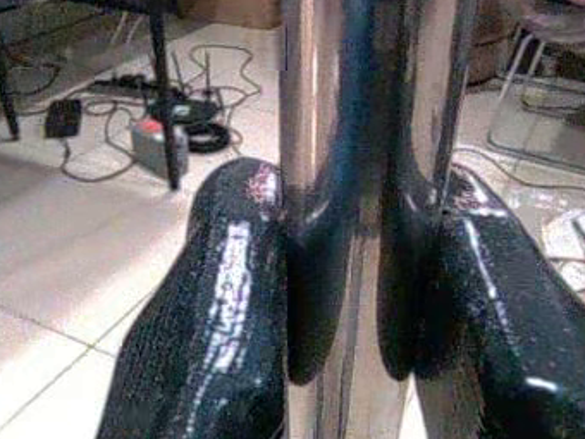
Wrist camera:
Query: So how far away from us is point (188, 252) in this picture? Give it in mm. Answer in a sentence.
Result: From where the picture was taken, point (188, 252) is about 81mm away.
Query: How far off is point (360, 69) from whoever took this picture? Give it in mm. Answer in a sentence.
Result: In camera coordinates, point (360, 69) has a depth of 67mm.
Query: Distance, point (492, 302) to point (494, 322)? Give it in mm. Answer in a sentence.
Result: A straight line from point (492, 302) to point (494, 322) would be 3mm long.
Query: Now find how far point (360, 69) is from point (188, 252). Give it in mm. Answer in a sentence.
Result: As the crow flies, point (188, 252) to point (360, 69) is 30mm.
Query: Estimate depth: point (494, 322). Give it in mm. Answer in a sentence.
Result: The photo places point (494, 322) at a depth of 70mm.
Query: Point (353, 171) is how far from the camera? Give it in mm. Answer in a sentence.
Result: Measured from the camera, point (353, 171) is 73mm away.
